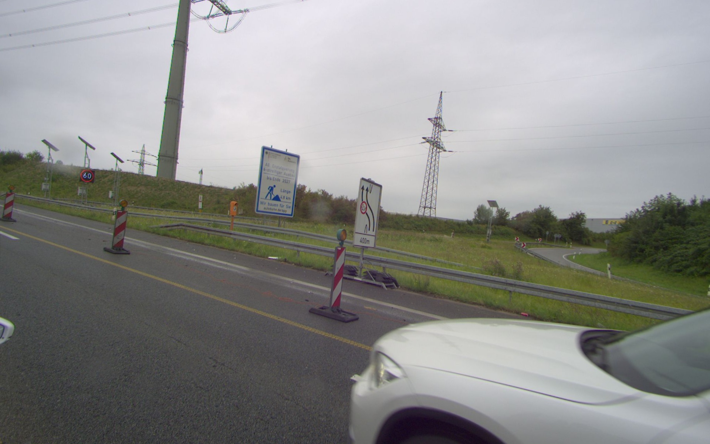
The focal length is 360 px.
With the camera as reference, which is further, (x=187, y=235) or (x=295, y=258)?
(x=187, y=235)

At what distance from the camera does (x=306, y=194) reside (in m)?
66.8

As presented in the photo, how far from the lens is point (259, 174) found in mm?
23414

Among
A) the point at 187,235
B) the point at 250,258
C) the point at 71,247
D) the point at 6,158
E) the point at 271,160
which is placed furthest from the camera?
the point at 6,158

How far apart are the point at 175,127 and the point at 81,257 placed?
261 feet

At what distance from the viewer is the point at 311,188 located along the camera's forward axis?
6705 centimetres

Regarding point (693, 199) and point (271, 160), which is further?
point (693, 199)

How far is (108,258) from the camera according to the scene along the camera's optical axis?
31.4ft

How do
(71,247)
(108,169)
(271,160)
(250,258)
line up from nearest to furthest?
(71,247)
(250,258)
(271,160)
(108,169)

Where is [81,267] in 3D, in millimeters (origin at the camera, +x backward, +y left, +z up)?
(-7572, 5719, -716)

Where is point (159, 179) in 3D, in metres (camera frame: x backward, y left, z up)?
(-65.19, 35.15, 9.01)

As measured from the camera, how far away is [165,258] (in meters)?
10.6

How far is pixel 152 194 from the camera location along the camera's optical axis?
61.0 meters

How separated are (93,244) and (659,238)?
45.8m

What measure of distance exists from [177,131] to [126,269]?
8096 centimetres

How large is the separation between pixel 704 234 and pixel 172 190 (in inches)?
2742

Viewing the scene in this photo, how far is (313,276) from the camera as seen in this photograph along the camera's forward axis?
11.0 metres

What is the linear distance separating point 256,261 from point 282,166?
1288cm

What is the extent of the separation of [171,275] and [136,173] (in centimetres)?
6925

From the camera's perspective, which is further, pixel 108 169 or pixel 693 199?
pixel 108 169

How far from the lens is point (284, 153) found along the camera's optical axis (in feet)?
80.1

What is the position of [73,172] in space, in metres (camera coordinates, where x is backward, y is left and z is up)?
(-67.14, 52.21, 10.48)

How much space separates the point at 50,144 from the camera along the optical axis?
37.7 metres
